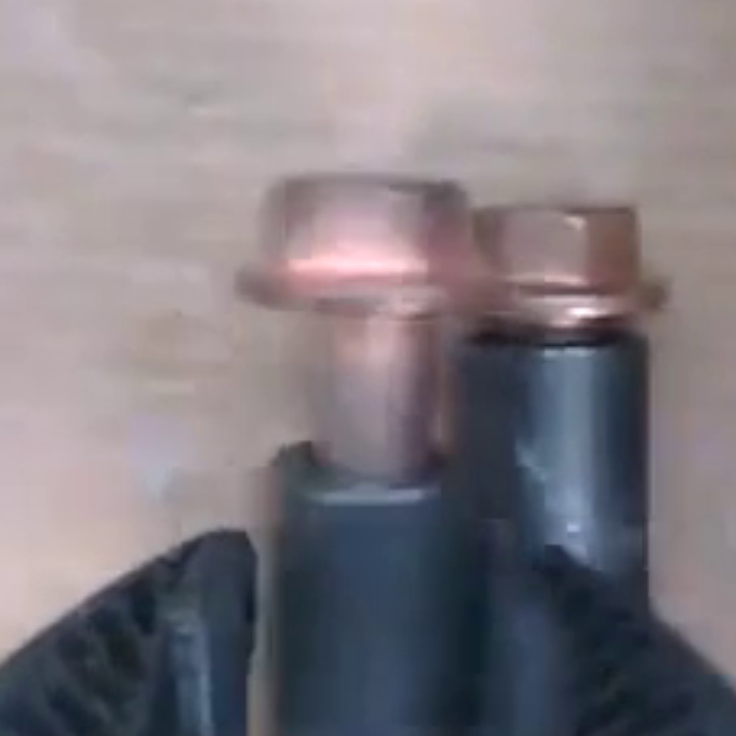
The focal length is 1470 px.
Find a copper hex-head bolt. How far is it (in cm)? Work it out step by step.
Pixel: (565, 270)
Endpoints: (567, 201), (573, 327)
Apparent size = sqrt((573 - 567)**2 + (327 - 201)**2) = 126 px
Real size ~ 1.1 cm
Distance = focal length * real size / apparent size = 1470 * 1.1 / 126 = 12.8 cm
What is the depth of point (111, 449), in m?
0.155
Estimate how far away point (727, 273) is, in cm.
14.6
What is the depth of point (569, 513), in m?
0.125
